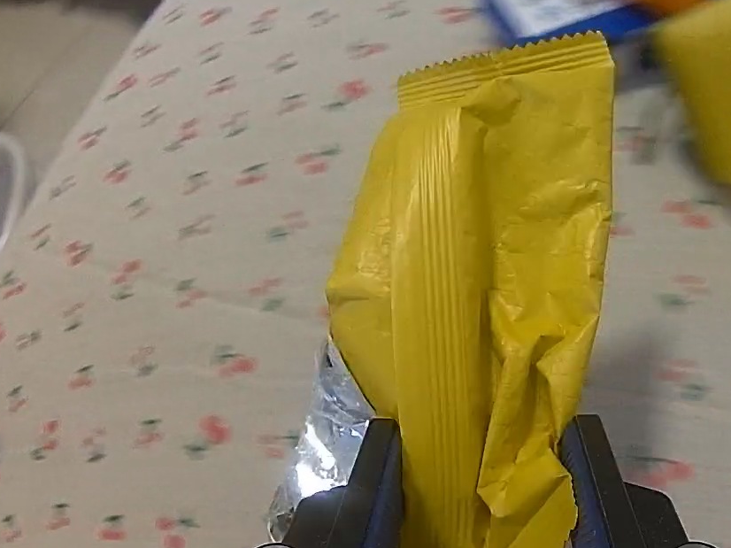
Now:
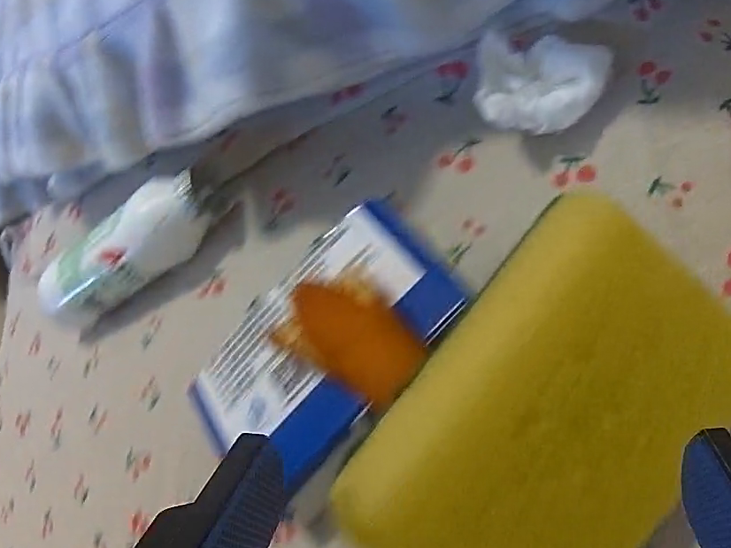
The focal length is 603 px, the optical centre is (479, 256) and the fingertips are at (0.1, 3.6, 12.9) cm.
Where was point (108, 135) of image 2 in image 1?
out of view
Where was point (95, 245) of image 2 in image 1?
out of view
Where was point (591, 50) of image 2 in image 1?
out of view
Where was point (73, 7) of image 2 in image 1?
out of view
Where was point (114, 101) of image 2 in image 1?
out of view
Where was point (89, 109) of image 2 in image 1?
out of view
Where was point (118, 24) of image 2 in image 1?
out of view
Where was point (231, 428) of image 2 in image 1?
[527, 18]
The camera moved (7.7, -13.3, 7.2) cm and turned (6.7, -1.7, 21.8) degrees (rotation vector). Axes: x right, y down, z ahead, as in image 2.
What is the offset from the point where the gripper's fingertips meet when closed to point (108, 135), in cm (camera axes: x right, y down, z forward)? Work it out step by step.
Match in image 1: out of view, so can't triangulate
Estimated depth ≈ 22.1 cm
Right of the camera ≈ -16.0 cm
Down from the camera ≈ -5.2 cm
Offset = (right, down, depth) − fingertips = (-16.0, -5.2, 22.1) − (0.1, 3.6, 12.9) = (-16.1, -8.8, 9.2) cm
Between the fingers? no
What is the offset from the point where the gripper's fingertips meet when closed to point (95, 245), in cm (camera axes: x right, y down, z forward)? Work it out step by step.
Match in image 1: out of view, so can't triangulate
Estimated depth ≈ 22.4 cm
Right of the camera ≈ -16.7 cm
Down from the camera ≈ -0.5 cm
Offset = (right, down, depth) − fingertips = (-16.7, -0.5, 22.4) − (0.1, 3.6, 12.9) = (-16.8, -4.1, 9.5) cm
Between the fingers? no
